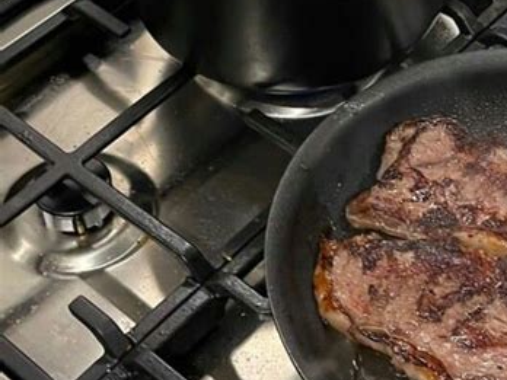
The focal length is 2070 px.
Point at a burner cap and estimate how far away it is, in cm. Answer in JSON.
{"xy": [76, 204], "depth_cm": 128.5}
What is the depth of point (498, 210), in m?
1.23
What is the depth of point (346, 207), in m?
1.26
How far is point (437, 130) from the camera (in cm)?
127.6
